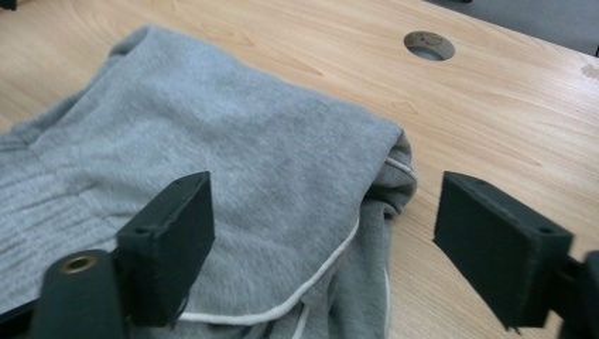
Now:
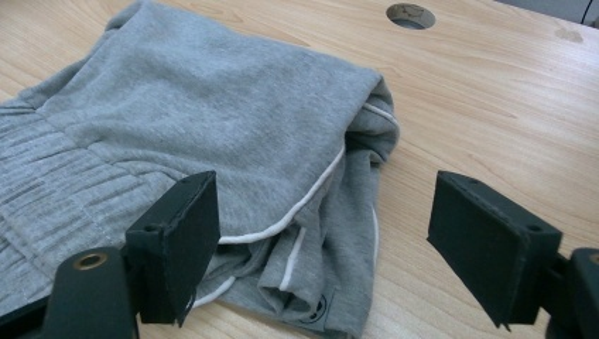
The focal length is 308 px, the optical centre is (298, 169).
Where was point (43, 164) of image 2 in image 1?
[27, 215]
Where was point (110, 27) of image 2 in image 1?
[115, 53]
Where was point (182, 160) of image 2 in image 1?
hidden
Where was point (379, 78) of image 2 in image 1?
[399, 132]
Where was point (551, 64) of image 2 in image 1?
[578, 105]
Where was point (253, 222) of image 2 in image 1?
[254, 299]
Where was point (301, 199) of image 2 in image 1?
[309, 279]
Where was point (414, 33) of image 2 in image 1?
[433, 64]
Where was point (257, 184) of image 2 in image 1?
[261, 253]
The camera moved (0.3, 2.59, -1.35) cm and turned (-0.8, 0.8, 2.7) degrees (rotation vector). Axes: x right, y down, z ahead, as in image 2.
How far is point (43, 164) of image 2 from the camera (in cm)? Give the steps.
In image 1: (27, 215)
Lens distortion: small
Corrected for the turn = (27, 215) rotated by (0.8, -0.8, -2.7) degrees = (22, 224)
Disparity in y = 224 - 164 = 60 px
Pixels from centre = 224 - 169 = 55 px
Depth = (focal length * move down - pixels from centre * move ahead) / disparity = (308 * 2.59 - 55 * (-1.35)) / 60 = (797.72 - (-74.25)) / 60 = 871.97 / 60 = 14.5 cm
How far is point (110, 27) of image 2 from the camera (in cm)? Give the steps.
In image 1: (115, 53)
Lens distortion: small
Corrected for the turn = (115, 53) rotated by (0.8, -0.8, -2.7) degrees = (103, 56)
Disparity in y = 56 - 27 = 29 px
Pixels from centre = 56 - 169 = -113 px
Depth = (focal length * move down - pixels from centre * move ahead) / disparity = (308 * 2.59 - (-113) * (-1.35)) / 29 = (797.72 - 152.55) / 29 = 645.17 / 29 = 22.2 cm
